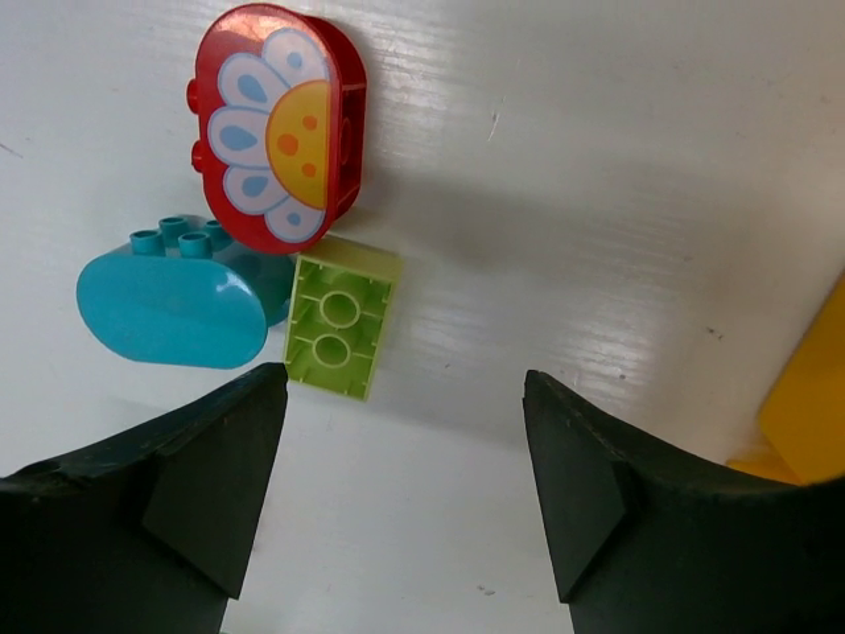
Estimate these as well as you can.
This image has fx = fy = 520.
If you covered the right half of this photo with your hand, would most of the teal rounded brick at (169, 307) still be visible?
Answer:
Yes.
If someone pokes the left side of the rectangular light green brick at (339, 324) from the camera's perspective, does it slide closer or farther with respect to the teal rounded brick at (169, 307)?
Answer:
Farther.
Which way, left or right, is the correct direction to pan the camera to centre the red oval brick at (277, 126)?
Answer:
Left.
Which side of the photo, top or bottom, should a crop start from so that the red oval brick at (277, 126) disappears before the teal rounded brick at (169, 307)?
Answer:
Top.
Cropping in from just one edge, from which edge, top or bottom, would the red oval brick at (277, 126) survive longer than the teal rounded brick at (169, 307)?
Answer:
Bottom.
